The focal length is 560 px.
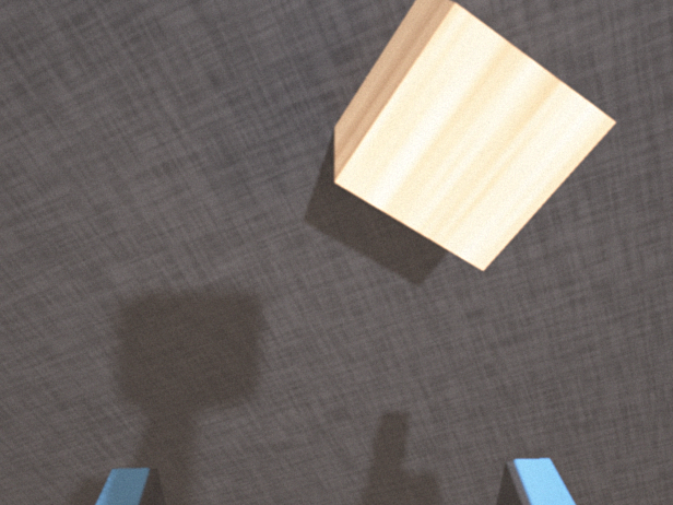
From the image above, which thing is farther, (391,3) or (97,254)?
(97,254)

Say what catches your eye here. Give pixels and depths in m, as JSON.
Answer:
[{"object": "cube", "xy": [461, 132], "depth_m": 0.116}]

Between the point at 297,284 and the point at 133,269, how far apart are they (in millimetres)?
54

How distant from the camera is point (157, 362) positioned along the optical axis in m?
0.198

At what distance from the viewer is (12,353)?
196mm

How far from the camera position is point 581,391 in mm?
205

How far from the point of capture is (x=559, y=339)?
19.4cm

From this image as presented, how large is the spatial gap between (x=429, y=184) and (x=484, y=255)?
0.023 metres

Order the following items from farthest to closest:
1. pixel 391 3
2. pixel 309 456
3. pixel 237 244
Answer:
pixel 309 456 > pixel 237 244 > pixel 391 3

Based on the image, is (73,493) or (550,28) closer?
(550,28)

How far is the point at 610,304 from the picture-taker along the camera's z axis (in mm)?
187

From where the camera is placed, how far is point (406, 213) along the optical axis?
0.410ft

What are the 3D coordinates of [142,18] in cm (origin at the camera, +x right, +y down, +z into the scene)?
(-5.0, -6.0, 14.4)

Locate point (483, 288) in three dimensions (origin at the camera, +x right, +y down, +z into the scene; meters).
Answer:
(0.048, 0.012, 0.184)

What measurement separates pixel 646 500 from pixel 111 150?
24.9 cm

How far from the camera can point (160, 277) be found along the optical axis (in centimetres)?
18.1

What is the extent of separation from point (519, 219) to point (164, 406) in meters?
0.150

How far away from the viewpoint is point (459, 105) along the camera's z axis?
113 millimetres
